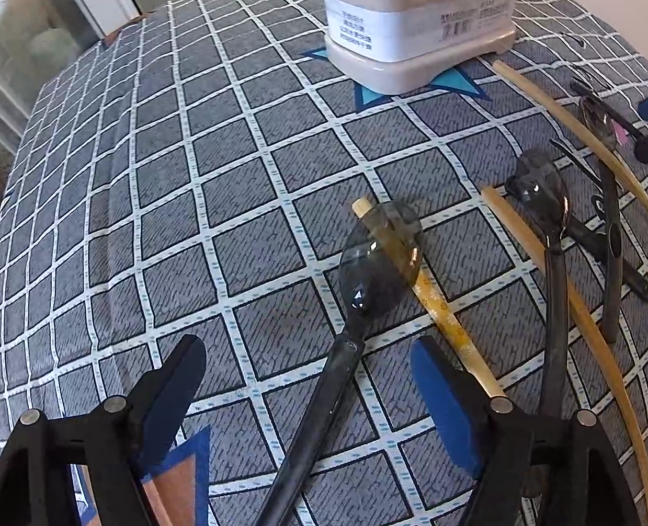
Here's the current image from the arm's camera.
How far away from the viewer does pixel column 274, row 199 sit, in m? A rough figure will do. Roughly 0.16m
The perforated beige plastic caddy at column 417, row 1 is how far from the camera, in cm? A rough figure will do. Roughly 12cm
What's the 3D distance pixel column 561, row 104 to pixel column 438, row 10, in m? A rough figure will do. Roughly 0.11m
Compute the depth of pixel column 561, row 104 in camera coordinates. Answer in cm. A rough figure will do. Roughly 16cm
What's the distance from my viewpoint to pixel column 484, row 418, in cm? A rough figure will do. Roughly 7cm
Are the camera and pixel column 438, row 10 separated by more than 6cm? Yep
